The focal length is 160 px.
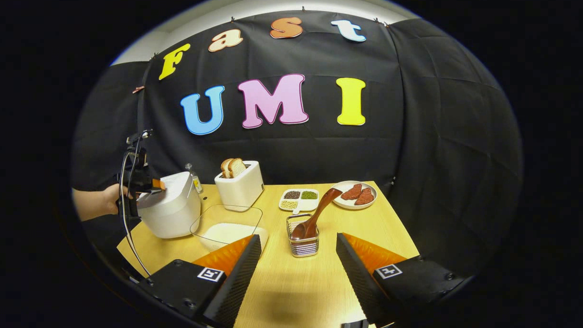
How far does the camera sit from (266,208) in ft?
1.92

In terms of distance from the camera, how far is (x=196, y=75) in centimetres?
64.6

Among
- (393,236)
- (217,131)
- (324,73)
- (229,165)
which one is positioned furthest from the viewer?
(217,131)

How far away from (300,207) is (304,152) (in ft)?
1.20

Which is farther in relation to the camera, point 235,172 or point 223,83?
point 223,83

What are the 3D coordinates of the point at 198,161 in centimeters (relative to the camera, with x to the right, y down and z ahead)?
(-59.3, -2.5, 84.7)

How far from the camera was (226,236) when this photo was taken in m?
0.41

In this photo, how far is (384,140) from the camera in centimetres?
76.9

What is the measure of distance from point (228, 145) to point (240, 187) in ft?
1.23

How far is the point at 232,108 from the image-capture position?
737 millimetres

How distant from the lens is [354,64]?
0.62m

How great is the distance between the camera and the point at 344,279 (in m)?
0.24

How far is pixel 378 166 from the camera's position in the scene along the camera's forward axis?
83.0cm

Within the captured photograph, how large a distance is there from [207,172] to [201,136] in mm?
259

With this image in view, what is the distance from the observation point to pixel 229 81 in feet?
2.23

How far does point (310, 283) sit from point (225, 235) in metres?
0.32

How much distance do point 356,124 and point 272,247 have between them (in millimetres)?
752

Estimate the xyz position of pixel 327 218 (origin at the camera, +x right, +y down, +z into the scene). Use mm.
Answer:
(121, 210, 482)

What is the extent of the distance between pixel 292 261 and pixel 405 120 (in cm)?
99.3

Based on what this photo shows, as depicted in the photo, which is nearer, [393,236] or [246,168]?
[393,236]

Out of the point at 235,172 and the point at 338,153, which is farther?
the point at 338,153

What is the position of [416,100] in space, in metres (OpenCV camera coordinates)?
(0.704, -0.421, 0.581)

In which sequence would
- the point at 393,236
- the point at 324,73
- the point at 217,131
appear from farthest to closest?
the point at 217,131 > the point at 324,73 > the point at 393,236
